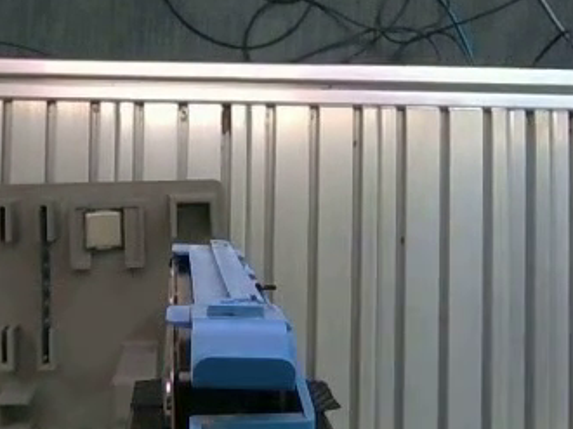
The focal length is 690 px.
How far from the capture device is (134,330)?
0.608 meters

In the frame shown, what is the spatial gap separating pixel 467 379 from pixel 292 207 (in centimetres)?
22.2

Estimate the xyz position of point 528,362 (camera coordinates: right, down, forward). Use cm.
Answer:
(21.6, 13.1, 67.7)

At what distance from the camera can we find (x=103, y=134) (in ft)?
1.989

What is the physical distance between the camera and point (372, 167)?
2.121 feet

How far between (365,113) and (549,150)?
173mm

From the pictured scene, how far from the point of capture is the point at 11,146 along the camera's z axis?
0.593m

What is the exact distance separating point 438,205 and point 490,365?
0.497 ft

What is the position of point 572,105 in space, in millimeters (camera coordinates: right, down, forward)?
(260, -103, 670)

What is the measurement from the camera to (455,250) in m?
0.661

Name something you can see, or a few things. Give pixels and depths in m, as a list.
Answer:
- grey slotted fixture plate (32, 311): 0.592 m
- ribbed aluminium table (462, 242): 0.662 m

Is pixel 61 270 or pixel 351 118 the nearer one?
pixel 61 270

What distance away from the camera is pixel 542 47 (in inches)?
61.20

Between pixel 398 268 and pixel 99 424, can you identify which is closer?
pixel 99 424

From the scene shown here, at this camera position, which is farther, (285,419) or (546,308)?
(546,308)

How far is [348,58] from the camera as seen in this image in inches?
58.60

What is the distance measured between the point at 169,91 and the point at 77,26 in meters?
0.901

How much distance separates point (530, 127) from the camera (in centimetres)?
66.6
